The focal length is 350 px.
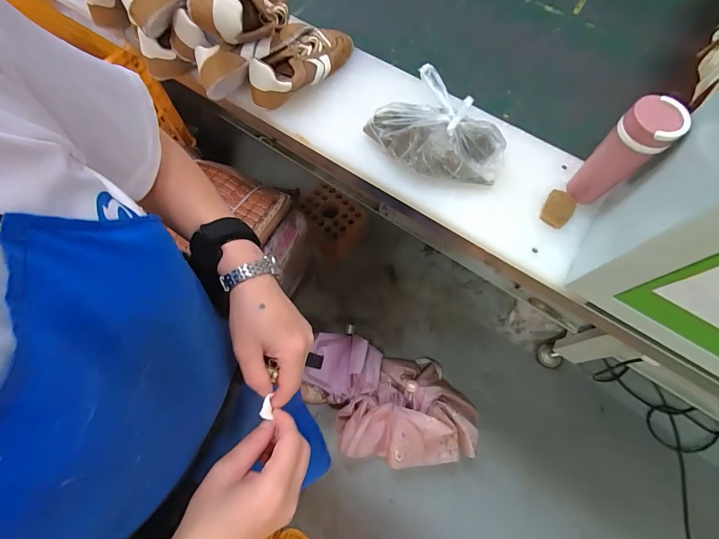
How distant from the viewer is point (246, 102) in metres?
0.671

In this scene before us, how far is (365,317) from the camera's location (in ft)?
4.308

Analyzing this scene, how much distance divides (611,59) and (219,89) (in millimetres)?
880

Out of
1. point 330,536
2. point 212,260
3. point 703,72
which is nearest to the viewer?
point 212,260

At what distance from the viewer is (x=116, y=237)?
0.194 meters

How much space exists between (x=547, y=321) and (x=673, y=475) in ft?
2.119

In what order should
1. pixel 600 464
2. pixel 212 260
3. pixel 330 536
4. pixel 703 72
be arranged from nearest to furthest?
pixel 212 260 → pixel 703 72 → pixel 330 536 → pixel 600 464

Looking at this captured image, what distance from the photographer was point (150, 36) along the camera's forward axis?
23.64 inches

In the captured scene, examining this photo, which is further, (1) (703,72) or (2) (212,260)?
(1) (703,72)

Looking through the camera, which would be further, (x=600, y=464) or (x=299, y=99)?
(x=600, y=464)

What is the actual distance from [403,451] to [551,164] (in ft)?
2.736

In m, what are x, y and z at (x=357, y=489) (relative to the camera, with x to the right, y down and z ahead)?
(-0.007, 0.696, 1.116)

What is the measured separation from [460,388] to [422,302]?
1.079ft

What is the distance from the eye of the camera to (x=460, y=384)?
1.235 metres

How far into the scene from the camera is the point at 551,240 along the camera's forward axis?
1.864ft

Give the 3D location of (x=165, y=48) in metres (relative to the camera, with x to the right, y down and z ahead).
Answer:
(-0.351, -0.400, 0.637)

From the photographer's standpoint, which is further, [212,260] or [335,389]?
[335,389]

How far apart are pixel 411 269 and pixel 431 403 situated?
0.493 metres

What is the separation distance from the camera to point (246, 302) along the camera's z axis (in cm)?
30.2

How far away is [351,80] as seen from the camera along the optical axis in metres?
0.688

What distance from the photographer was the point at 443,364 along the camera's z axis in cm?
126.2

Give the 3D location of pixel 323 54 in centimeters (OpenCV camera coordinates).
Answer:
(-6.8, -40.3, 66.1)

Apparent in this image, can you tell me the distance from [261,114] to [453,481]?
1.159 m
